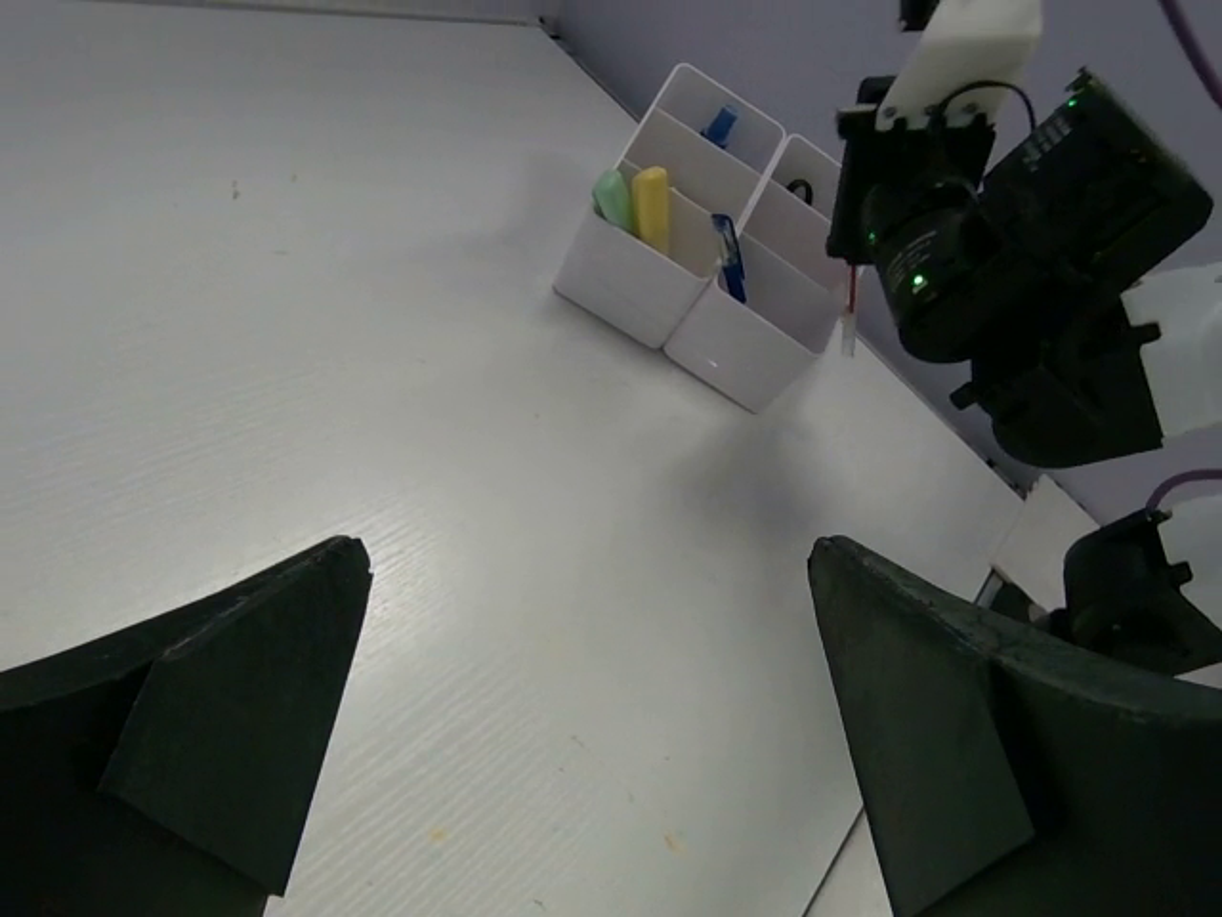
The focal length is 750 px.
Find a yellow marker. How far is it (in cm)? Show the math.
Location: (652, 186)
Edges: (651, 169), (651, 245)
Size in pixels = 245 - 169 = 76 px
True size: about 4.9 cm
Depth = focal length * true size / size in pixels = 750 * 4.9 / 76 = 48.4 cm
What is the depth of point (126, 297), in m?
0.373
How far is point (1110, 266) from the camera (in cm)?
30.1
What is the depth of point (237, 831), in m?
0.101
